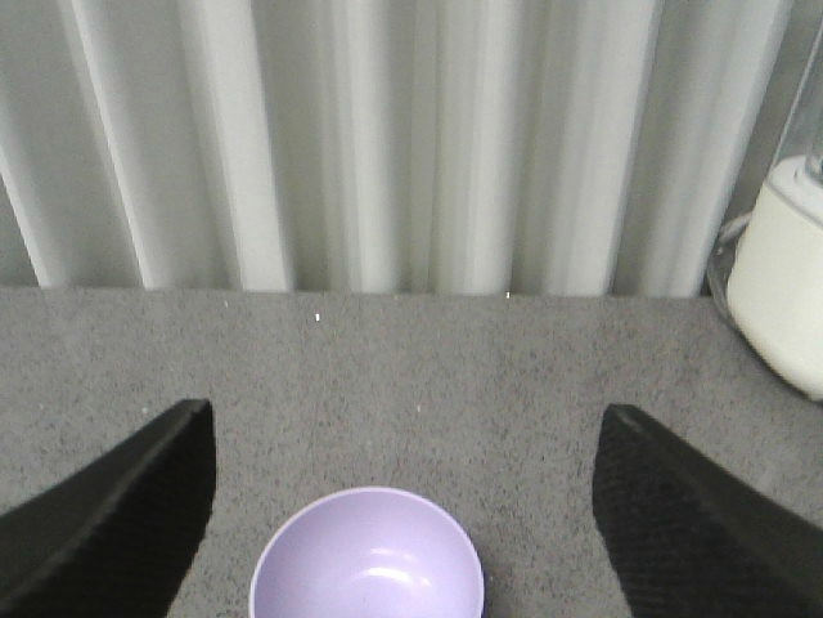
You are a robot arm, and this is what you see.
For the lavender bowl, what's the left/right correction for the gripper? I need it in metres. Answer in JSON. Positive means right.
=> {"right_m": -0.027}
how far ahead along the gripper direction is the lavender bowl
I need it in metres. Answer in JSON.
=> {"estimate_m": 0.238}
